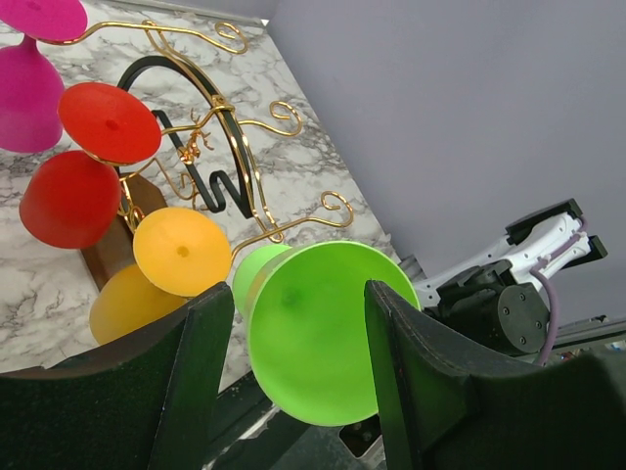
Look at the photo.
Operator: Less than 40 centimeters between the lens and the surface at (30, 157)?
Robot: nope
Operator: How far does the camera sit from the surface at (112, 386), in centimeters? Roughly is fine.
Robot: 6 centimeters
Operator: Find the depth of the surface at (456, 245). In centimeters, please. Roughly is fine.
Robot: 90 centimeters
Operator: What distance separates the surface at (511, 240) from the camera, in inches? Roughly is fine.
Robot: 23 inches
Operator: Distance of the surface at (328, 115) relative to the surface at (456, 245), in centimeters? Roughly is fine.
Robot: 47 centimeters
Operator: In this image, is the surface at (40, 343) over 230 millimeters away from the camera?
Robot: yep
